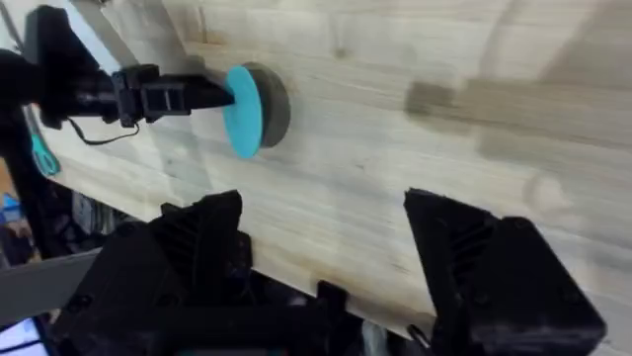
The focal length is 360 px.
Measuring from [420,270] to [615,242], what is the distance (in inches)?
7.63

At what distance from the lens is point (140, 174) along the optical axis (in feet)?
2.221

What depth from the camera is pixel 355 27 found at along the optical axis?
0.370 metres

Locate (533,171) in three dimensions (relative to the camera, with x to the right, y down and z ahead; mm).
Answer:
(199, -1, 336)

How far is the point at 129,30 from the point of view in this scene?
54.3 cm

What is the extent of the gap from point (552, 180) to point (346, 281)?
292 millimetres

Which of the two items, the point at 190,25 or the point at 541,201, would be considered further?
the point at 190,25

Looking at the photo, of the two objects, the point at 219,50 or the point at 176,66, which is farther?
the point at 176,66

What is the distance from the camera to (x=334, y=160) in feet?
1.457

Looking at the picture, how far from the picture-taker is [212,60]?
0.482 metres

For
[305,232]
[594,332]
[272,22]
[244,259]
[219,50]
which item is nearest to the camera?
[594,332]

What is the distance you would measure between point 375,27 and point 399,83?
0.198 feet

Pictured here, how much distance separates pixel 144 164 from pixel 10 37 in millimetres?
388

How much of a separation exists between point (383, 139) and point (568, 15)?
19.2 centimetres

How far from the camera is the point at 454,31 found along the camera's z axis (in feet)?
1.070

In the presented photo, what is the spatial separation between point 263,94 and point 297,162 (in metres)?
0.098

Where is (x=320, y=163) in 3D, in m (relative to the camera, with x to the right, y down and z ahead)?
(0.000, -0.012, 0.456)

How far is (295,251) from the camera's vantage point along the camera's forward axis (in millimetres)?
541

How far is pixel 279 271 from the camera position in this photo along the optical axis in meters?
0.579

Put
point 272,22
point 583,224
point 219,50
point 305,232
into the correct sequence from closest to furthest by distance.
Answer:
point 583,224
point 272,22
point 219,50
point 305,232

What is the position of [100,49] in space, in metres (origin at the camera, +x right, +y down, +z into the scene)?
(-0.257, -0.144, 0.421)

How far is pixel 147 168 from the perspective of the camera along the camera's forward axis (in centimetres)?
65.6

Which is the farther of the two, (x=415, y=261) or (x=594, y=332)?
(x=415, y=261)
